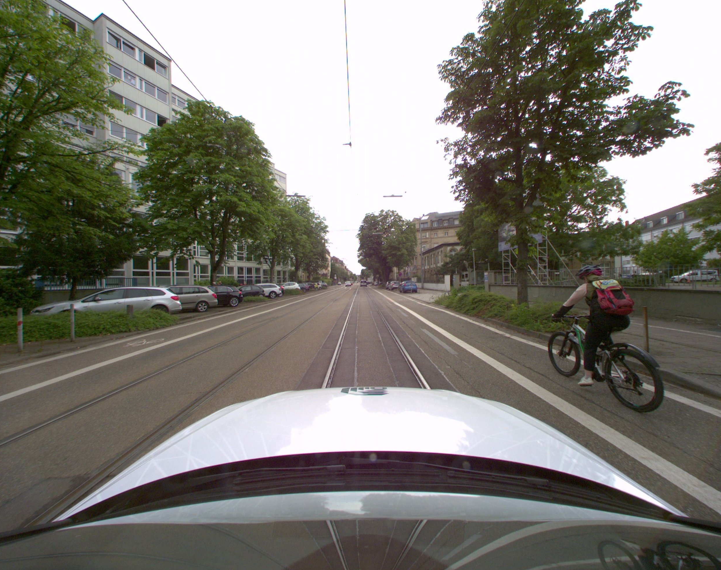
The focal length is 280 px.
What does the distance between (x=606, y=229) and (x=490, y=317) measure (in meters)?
32.1

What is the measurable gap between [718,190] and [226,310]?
145 ft

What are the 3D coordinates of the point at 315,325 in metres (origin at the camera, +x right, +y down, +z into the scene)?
(-1.53, 1.37, 9.80)

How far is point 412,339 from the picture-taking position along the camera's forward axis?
7.10 m

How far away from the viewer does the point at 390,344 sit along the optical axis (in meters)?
6.65

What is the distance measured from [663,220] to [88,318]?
10681cm

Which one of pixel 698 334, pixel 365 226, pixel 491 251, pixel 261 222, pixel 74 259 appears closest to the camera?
pixel 698 334

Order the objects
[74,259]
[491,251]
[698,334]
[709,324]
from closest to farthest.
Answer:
[698,334] < [709,324] < [74,259] < [491,251]

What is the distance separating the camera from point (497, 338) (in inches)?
289

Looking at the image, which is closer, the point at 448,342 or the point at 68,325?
the point at 448,342

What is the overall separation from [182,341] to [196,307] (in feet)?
28.6

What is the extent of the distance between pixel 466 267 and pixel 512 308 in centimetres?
4239

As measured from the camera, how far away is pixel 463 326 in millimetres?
9116

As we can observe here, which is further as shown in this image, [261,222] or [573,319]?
[261,222]

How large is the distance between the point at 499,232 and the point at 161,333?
21.0 metres

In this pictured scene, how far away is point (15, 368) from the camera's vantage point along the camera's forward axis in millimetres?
5624

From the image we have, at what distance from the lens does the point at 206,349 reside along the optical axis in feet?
21.3

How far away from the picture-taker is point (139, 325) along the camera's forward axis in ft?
32.3

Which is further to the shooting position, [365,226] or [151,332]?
[365,226]

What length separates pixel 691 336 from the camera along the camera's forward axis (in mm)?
6603

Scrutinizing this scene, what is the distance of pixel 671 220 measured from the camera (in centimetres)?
6863

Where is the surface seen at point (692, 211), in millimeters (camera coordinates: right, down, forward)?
(33305, -7224, 28031)

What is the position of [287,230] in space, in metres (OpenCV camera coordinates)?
(-9.66, -7.20, 37.40)
